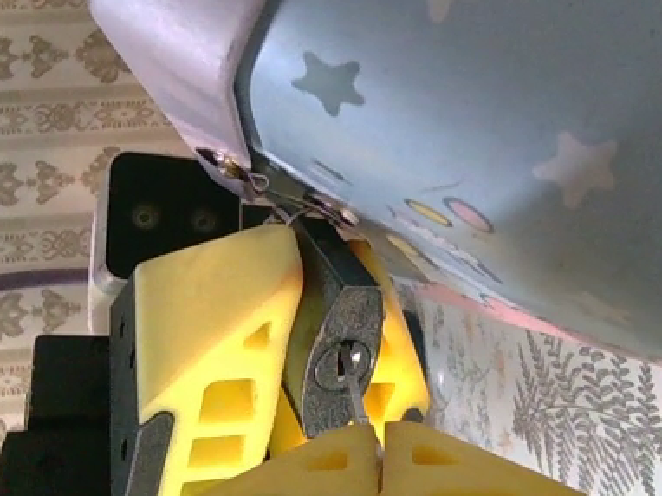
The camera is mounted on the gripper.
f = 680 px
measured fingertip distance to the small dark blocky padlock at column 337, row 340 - 27 mm
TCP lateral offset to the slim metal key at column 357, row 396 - left by 3 mm
